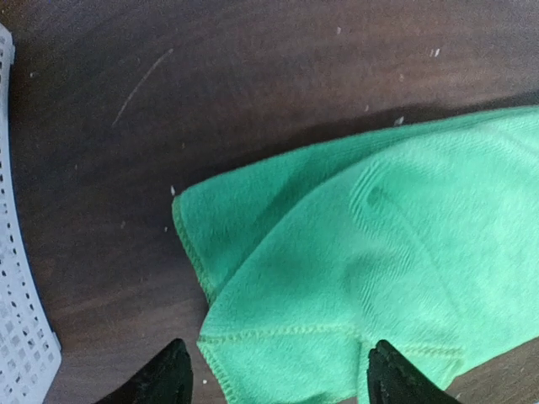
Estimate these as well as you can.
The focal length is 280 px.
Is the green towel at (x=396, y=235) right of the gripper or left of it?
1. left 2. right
2
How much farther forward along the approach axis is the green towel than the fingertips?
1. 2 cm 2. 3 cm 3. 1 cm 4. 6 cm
2
